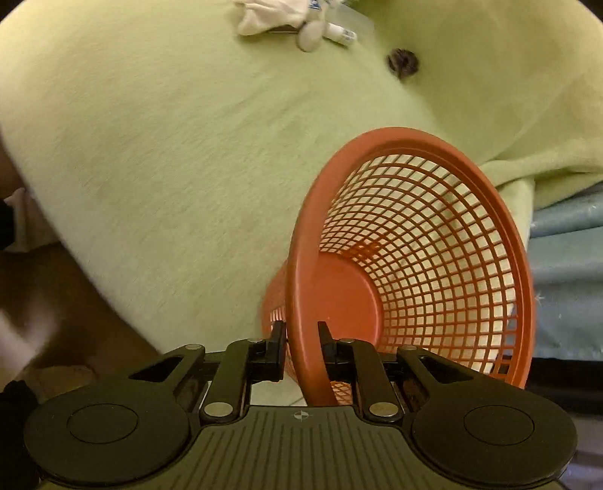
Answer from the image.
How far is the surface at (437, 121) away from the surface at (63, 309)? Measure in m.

0.811 m.

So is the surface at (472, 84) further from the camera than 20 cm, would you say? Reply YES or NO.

YES.

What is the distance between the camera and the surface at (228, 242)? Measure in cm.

28.9 cm.

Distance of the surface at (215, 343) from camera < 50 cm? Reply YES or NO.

YES.

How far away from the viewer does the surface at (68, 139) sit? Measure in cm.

19.4 cm.

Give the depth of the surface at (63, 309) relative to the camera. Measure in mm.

420 mm.

